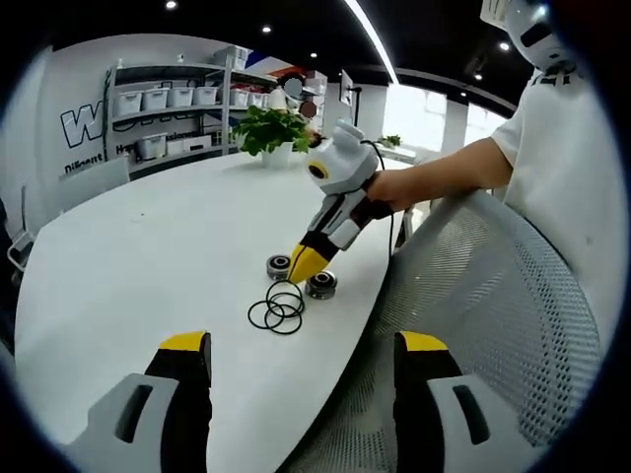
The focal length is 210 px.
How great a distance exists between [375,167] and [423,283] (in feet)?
0.519

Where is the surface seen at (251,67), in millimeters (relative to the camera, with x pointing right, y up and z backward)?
(-1072, 3082, -2657)

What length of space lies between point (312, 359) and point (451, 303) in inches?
5.98

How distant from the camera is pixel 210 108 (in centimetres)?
188.5

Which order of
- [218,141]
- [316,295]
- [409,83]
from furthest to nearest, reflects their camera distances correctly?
[409,83]
[218,141]
[316,295]

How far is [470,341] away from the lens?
11.2 cm

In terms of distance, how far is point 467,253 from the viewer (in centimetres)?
18.9

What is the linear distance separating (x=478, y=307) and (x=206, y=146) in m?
2.928

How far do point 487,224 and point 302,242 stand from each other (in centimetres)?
23.6

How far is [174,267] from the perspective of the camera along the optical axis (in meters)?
0.287

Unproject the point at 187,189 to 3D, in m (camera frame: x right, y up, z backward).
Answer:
(-0.439, 0.179, -0.630)

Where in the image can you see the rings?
[278, 306]

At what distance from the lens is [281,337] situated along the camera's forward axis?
209 mm

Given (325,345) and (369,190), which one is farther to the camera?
(369,190)

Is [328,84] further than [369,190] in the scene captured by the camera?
Yes

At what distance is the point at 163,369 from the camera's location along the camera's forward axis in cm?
6.0

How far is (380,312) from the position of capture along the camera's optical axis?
0.910 ft

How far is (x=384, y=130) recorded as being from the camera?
479.5cm
